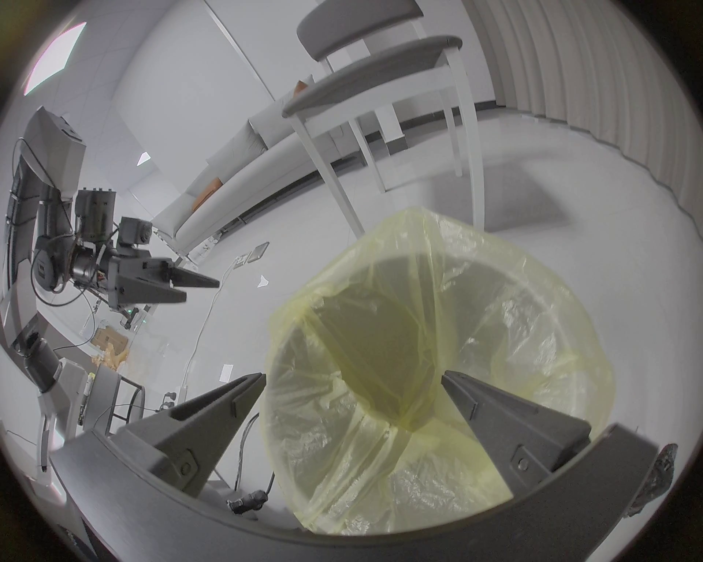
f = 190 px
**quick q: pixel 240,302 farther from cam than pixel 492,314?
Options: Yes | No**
Yes

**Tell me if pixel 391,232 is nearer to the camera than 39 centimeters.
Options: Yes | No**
Yes

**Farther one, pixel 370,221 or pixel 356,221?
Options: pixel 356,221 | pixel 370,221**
pixel 370,221

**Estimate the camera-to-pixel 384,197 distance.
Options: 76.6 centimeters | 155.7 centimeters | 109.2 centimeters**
76.6 centimeters

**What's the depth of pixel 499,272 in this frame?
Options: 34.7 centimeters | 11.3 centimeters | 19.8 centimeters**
11.3 centimeters

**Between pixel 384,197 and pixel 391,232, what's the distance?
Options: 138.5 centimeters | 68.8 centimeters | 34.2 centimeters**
68.8 centimeters

